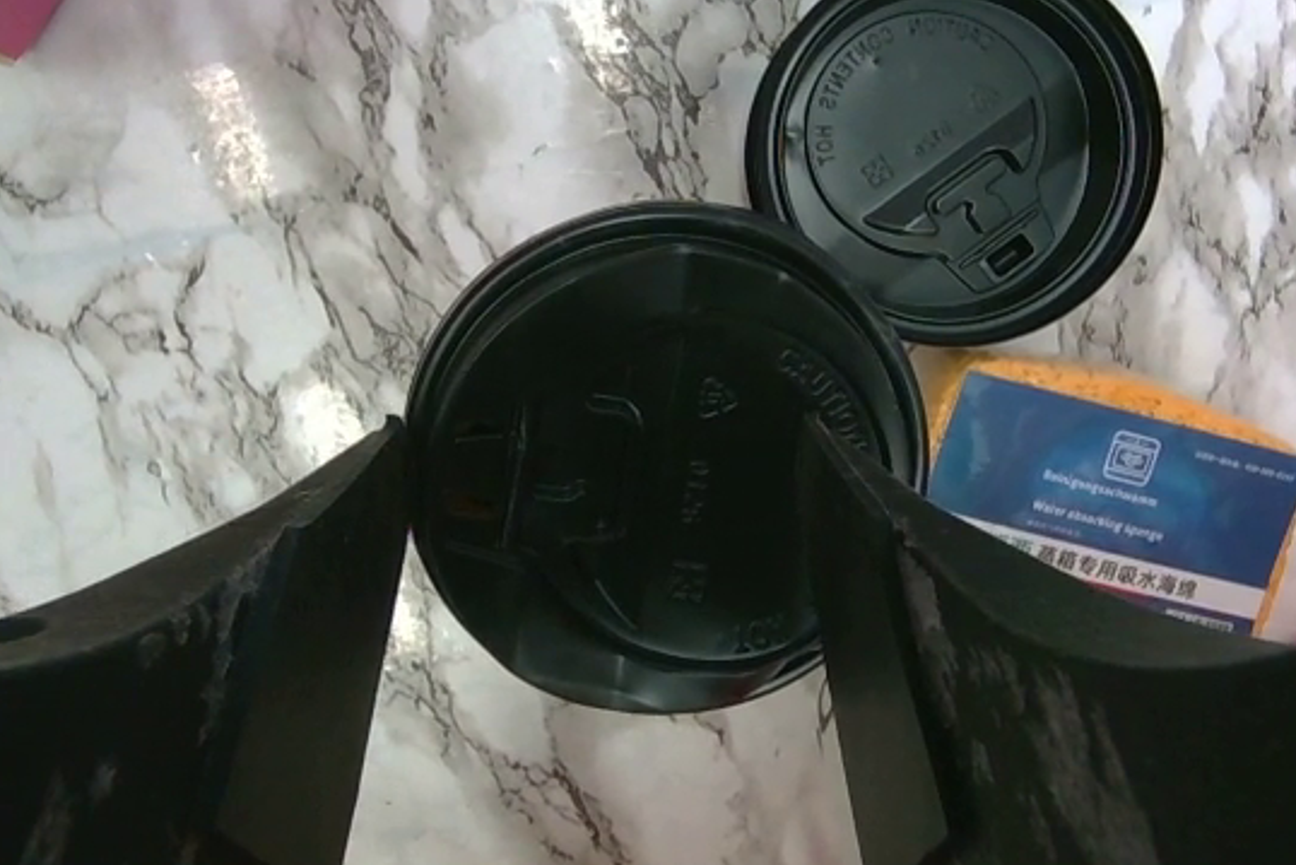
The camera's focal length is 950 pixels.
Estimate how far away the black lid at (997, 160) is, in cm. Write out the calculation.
Real size ~ 9.2 cm
Edge pixels: (818, 4), (1116, 264)
Size in the image = sqrt((1116 - 818)**2 + (264 - 4)**2) = 395 px
Distance from the camera = focal length * real size / size in the image = 950 * 9.2 / 395 = 22.1 cm
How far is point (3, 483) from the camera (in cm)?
26.9
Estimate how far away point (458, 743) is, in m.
0.29
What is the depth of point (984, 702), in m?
0.07
